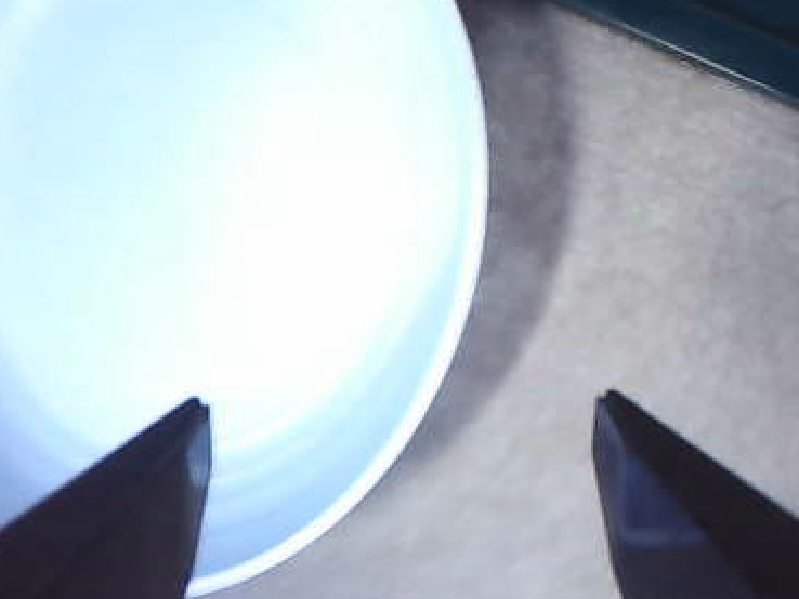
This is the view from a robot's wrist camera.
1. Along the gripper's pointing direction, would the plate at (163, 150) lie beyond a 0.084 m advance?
Yes.
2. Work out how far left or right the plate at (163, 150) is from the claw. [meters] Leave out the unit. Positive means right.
-0.066
